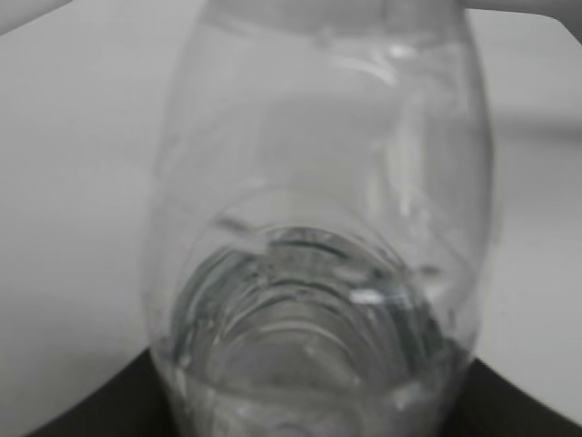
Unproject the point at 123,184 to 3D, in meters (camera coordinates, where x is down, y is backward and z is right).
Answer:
(-0.012, -0.278, -0.104)

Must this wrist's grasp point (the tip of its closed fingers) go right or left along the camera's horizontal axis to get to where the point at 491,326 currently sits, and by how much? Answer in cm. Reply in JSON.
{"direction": "right", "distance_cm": 8.8}

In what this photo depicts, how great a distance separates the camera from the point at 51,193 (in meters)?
0.269

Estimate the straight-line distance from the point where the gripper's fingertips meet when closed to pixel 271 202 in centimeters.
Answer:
15.6

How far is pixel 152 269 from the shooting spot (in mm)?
229

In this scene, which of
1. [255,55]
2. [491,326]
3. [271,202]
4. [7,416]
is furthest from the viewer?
[255,55]

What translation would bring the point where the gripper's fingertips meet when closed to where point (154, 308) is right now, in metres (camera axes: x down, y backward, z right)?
(0.014, -0.091, -0.067)

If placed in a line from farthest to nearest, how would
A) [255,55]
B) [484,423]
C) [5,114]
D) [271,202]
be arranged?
[255,55] → [5,114] → [271,202] → [484,423]

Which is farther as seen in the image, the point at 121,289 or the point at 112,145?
the point at 112,145

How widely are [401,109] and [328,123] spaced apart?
6.7 cm

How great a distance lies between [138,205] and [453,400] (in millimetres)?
224

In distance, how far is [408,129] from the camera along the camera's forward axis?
1.131ft

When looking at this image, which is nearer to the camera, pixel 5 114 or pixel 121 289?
pixel 121 289

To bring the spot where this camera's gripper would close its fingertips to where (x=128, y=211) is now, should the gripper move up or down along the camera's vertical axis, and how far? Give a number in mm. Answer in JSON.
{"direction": "up", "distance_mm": 31}

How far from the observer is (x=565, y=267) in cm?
23.4

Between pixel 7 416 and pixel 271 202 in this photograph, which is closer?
pixel 7 416

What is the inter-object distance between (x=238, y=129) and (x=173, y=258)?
0.128 meters

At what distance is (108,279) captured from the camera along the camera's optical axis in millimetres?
221

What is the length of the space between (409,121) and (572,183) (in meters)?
0.120

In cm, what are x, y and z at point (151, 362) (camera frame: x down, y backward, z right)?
(3.1, -8.8, -2.7)

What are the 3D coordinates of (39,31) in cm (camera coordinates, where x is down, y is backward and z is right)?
(-17.5, -45.9, -25.6)

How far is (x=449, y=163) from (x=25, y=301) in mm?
268

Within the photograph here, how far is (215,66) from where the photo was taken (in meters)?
0.405

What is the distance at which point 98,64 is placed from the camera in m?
0.406

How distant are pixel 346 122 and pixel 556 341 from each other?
0.206 meters

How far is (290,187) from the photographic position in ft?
0.932

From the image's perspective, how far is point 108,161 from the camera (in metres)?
0.295
